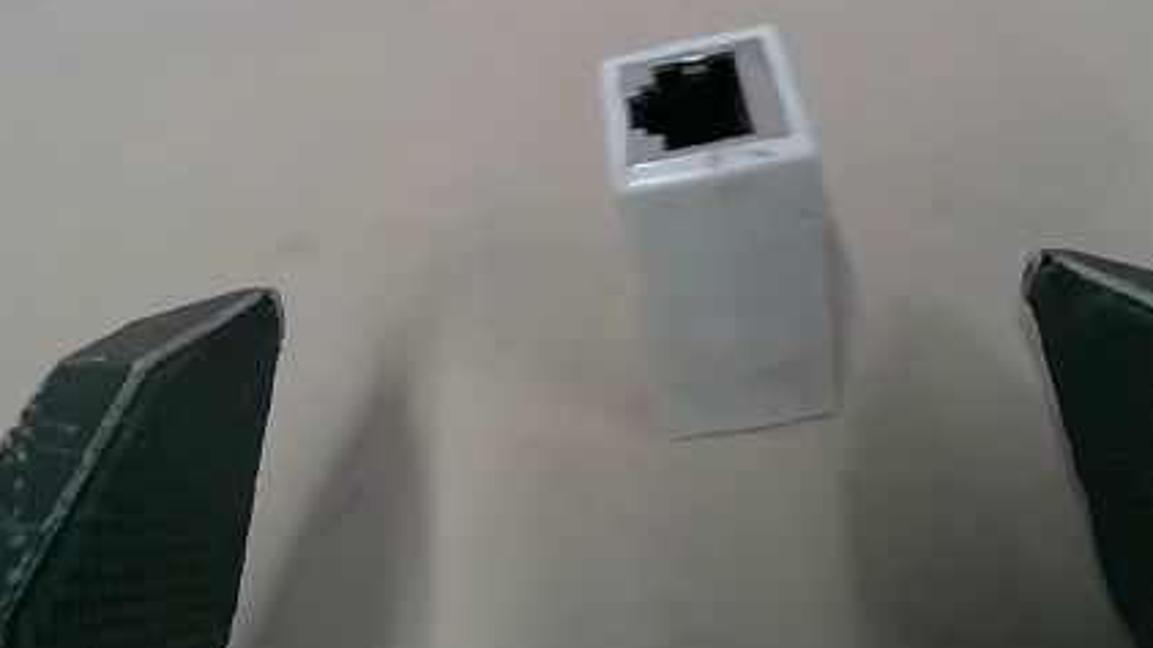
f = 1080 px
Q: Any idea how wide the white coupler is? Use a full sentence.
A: A grasp on the white coupler requires a jaw opening of about 0.017 m.
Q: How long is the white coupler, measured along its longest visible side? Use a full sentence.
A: The true length of the white coupler, not its pixel size, is 0.039 m.
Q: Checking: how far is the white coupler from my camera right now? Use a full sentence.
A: The distance between the lens and the white coupler is 0.094 m.
